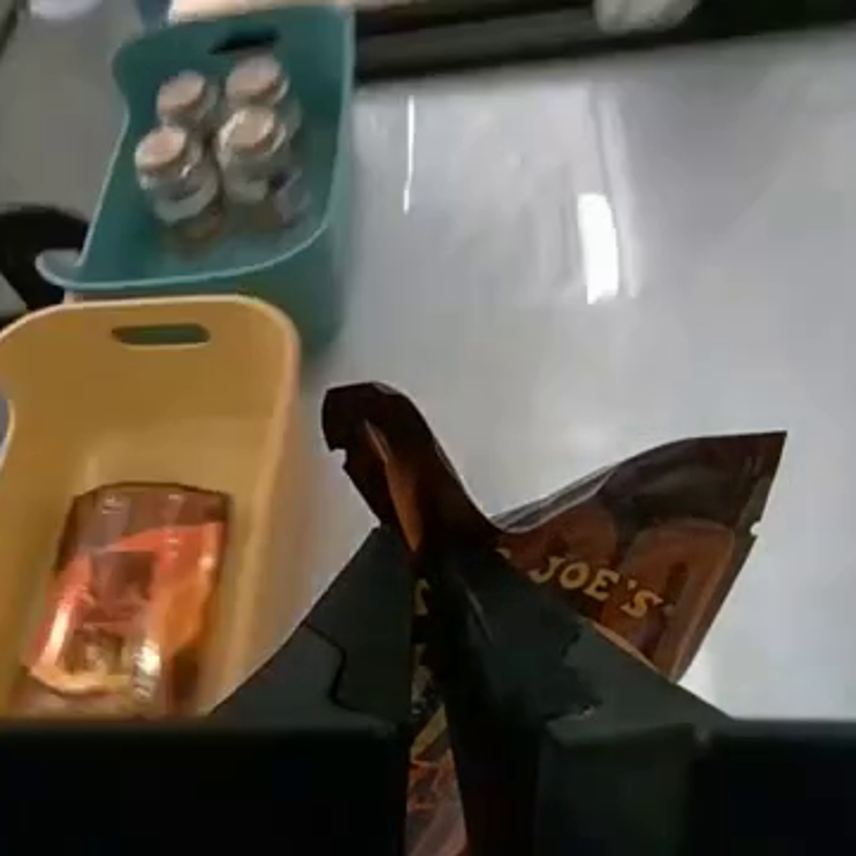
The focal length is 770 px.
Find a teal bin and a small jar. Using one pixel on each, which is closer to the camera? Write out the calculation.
Teal bin: at (272, 265), depth: about 32.5 cm
Small jar: at (177, 174), depth: about 40.7 cm
Depths: 32.5 < 40.7
Closer: teal bin
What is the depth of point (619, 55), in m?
0.46
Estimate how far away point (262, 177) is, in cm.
41.4
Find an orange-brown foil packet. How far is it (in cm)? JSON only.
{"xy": [108, 662], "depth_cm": 29.5}
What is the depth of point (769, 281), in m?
0.36
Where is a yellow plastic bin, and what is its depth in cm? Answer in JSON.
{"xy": [146, 405], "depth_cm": 37.0}
